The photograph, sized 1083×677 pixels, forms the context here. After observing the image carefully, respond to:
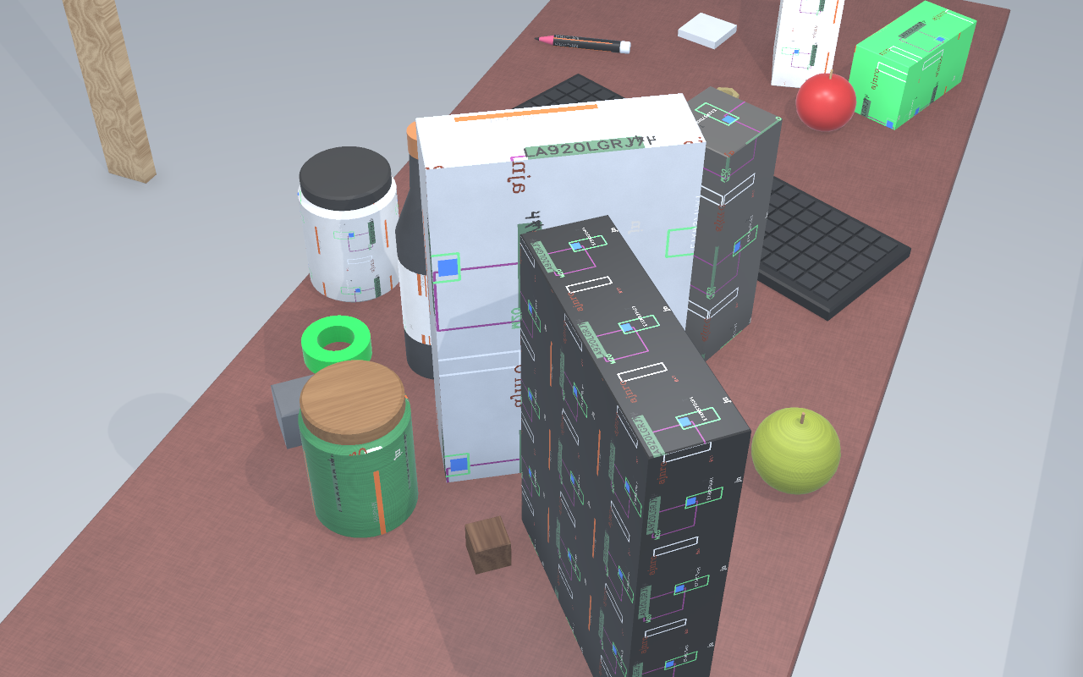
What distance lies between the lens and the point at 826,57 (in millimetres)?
1398

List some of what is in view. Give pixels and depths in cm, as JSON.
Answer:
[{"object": "cube", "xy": [488, 545], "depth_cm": 92.4}, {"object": "tile", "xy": [707, 30], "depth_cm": 150.4}]

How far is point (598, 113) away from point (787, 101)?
0.619 metres

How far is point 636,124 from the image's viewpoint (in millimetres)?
837

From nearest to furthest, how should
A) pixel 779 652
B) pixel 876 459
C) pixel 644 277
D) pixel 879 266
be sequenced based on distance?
pixel 644 277
pixel 779 652
pixel 879 266
pixel 876 459

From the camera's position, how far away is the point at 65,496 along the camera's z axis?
184.6 cm

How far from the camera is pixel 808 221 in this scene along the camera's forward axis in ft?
4.015

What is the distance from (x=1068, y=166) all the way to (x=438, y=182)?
1.990m

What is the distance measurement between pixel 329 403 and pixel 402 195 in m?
0.421

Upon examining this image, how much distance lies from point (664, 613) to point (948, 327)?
1.506 meters

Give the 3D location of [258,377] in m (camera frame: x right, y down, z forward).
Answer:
(-0.240, 0.033, 1.087)

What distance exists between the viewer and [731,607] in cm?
91.9

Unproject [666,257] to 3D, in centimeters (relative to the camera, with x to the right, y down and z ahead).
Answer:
(8.6, -5.6, 88.5)

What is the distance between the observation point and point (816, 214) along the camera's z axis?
4.050 feet

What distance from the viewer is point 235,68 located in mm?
2709

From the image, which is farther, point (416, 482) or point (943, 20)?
point (943, 20)

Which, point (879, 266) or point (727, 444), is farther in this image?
point (879, 266)

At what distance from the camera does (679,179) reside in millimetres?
842
